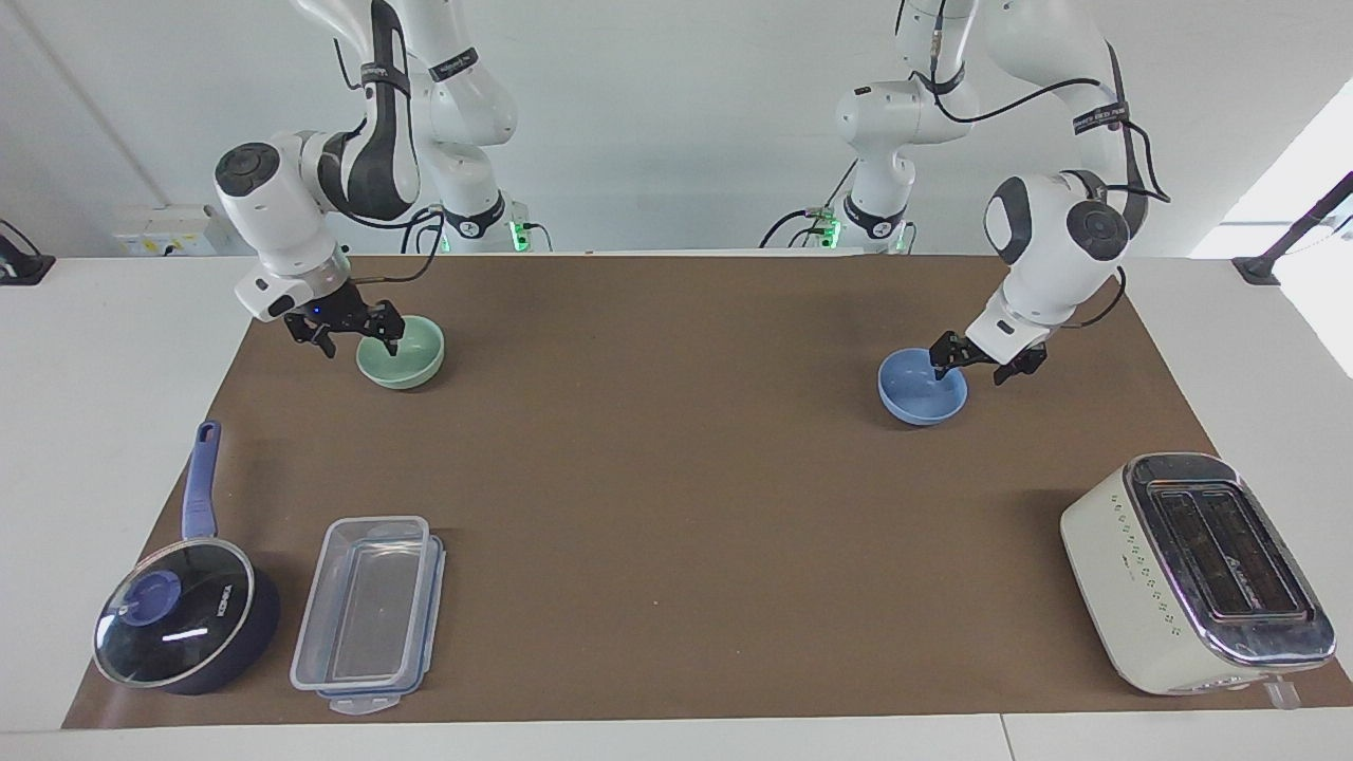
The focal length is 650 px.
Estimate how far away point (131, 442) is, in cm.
98.8
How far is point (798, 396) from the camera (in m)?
1.066
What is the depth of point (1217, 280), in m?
1.255
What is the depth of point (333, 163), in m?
0.732
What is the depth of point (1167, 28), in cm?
155.8
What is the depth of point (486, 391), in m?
1.057
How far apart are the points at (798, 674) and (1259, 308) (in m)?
1.140
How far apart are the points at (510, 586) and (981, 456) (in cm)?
72.5
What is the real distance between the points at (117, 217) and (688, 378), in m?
1.836
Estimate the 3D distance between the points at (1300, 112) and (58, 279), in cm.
292.1
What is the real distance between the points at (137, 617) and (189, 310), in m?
0.631
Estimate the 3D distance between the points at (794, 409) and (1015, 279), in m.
0.382
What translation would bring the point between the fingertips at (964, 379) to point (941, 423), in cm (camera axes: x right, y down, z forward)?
-2.7, 6.8, 2.2
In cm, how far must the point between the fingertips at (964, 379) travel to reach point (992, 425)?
9.9
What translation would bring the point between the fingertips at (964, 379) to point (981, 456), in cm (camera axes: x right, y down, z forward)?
2.6, 11.8, 0.0
